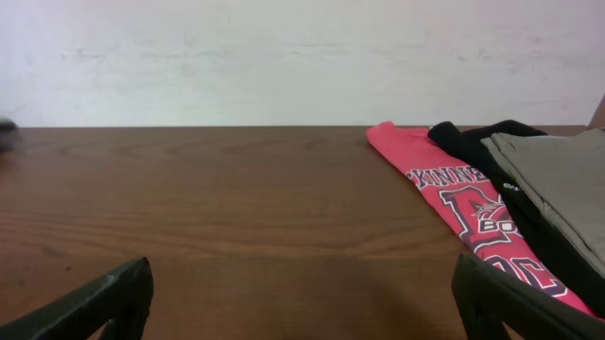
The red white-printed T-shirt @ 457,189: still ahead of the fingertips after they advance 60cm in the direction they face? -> No
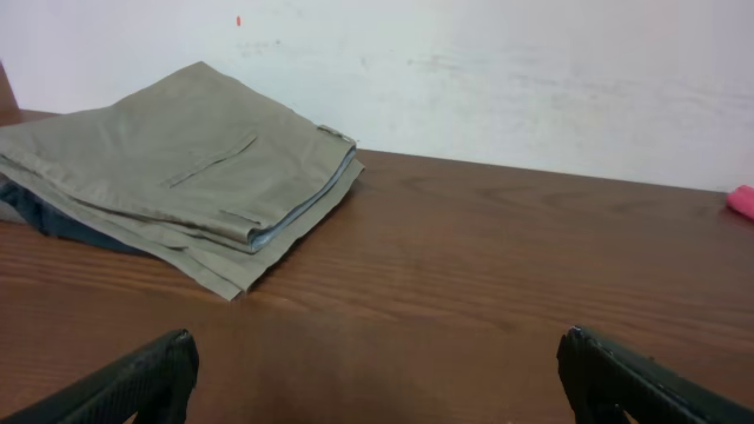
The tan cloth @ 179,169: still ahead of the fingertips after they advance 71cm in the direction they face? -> No
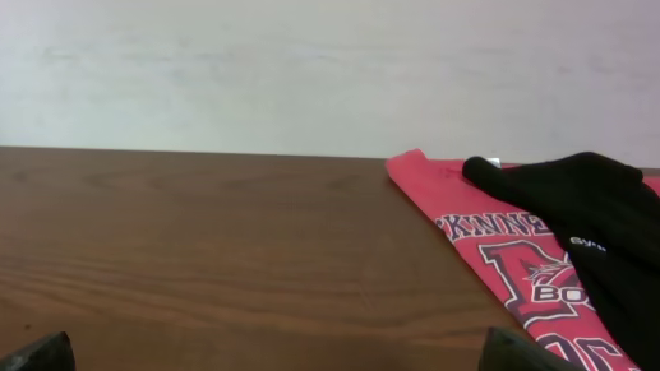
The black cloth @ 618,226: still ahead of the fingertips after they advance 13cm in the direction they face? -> Yes
